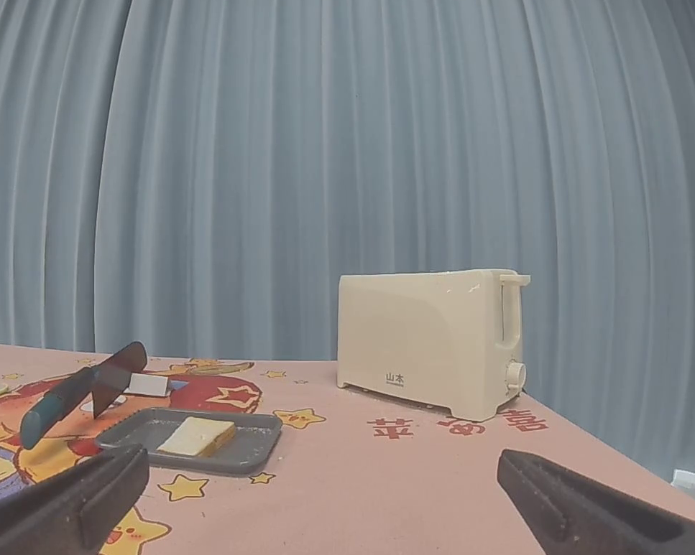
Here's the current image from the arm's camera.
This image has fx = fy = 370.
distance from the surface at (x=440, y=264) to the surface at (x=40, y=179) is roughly 154 centimeters
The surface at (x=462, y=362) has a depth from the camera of 39 centimeters.
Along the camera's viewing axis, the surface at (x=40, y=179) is 119 centimeters out.
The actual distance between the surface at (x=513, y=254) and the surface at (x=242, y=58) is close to 116 centimeters.
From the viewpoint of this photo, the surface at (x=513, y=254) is 119 centimeters away.
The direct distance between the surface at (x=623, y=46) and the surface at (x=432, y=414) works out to 170 centimeters.
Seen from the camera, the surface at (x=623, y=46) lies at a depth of 119 centimeters.
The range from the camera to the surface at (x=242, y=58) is 121 centimeters.
